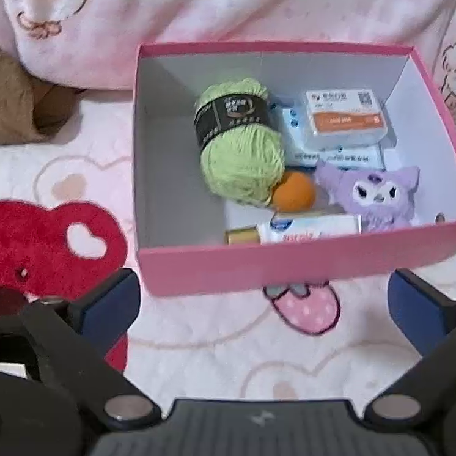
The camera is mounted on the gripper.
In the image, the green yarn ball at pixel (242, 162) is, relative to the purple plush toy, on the left.
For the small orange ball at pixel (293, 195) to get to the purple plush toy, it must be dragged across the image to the right.
